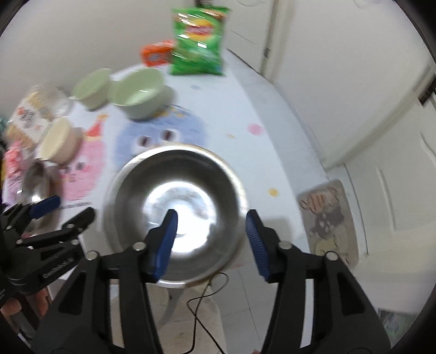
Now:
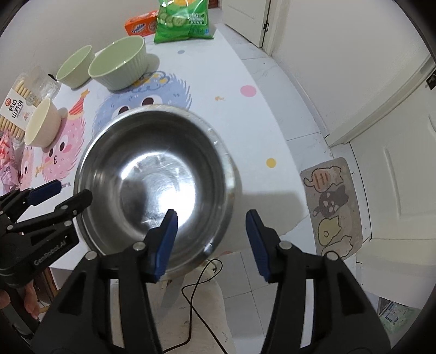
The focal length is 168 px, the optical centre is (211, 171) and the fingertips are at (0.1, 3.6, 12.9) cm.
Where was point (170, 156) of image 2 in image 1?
[190, 187]
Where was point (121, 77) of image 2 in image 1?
[142, 108]
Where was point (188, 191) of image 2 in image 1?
[205, 217]
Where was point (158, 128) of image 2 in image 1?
[180, 163]
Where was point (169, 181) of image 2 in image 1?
[188, 209]
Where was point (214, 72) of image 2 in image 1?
[226, 111]
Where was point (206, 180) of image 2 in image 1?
[220, 206]
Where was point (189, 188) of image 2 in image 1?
[205, 214]
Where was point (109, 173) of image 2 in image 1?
[135, 201]
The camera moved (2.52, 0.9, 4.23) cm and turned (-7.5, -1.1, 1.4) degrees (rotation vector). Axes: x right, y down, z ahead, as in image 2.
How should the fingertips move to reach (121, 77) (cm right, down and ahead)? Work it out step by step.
In image 1: (142, 108)
Lens distortion: too large to triangulate
Depth ≈ 21.0 cm
Right of the camera ≈ -14.5 cm
Down from the camera ≈ -15.1 cm
Offset = (right, down, depth) − fingertips = (-14.5, -15.1, 21.0) − (0.1, 3.6, 12.9) = (-14.6, -18.7, 8.1) cm
Between the fingers? no
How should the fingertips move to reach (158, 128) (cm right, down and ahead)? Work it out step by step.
In image 1: (180, 163)
Lens distortion: too large to triangulate
Depth ≈ 17.9 cm
Right of the camera ≈ -5.9 cm
Down from the camera ≈ -4.9 cm
Offset = (right, down, depth) − fingertips = (-5.9, -4.9, 17.9) − (0.1, 3.6, 12.9) = (-6.0, -8.5, 5.0) cm
Between the fingers? no
